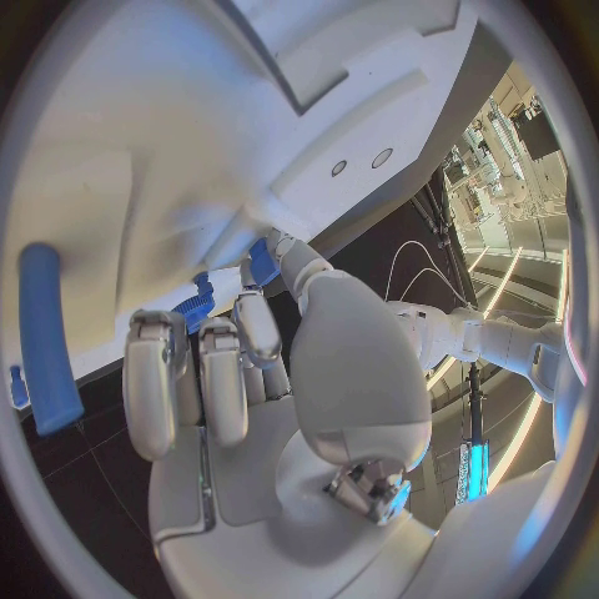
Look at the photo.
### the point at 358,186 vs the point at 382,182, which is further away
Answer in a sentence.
The point at 382,182 is further away.

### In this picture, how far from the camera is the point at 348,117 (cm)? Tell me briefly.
Estimated at 6.7 cm.

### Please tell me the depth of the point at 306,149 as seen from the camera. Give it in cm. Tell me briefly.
Roughly 7.9 cm from the viewpoint.

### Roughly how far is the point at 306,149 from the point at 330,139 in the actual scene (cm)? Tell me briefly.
Just about 1.4 cm.

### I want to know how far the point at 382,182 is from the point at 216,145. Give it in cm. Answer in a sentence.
My estimate is 22.1 cm.

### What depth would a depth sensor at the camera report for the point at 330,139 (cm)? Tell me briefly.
7.5 cm.

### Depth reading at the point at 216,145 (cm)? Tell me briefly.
Maybe 4.9 cm.

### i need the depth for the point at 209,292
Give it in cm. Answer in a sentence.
I'd say 13.4 cm.

